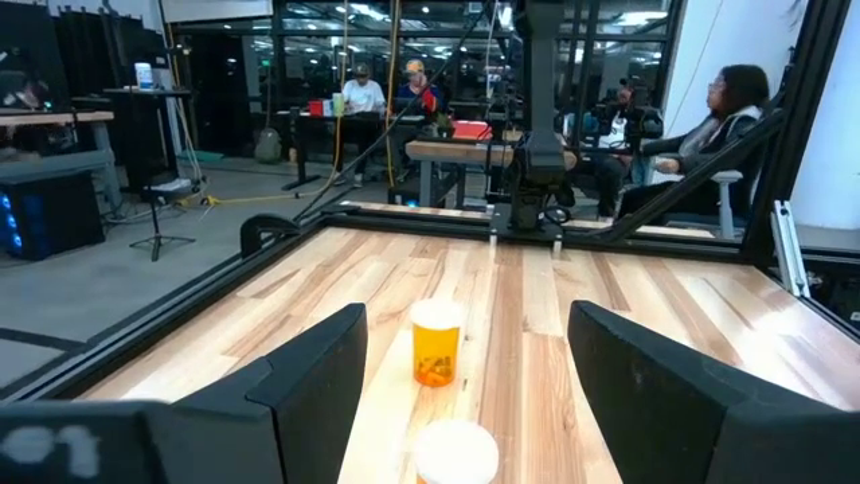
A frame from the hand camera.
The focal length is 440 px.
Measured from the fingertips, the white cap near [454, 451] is 14.9 cm away.
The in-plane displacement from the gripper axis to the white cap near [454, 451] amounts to 0.1 cm right and 12.5 cm down.
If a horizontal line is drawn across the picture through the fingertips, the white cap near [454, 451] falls below it.
